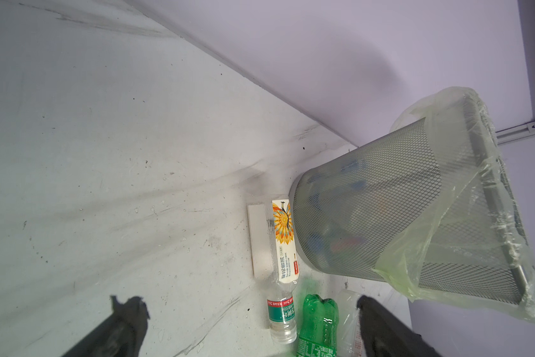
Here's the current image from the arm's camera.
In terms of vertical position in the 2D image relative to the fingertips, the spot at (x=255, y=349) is further down.
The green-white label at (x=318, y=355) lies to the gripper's right.
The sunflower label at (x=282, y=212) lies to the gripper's right.
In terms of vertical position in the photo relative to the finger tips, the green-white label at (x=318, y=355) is further down.
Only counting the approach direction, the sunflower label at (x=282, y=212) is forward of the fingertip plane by 21.4 cm.
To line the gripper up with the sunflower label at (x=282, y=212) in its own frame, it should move 4.1 cm right and 9.2 cm down.
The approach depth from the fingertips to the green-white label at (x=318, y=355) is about 12.4 cm.
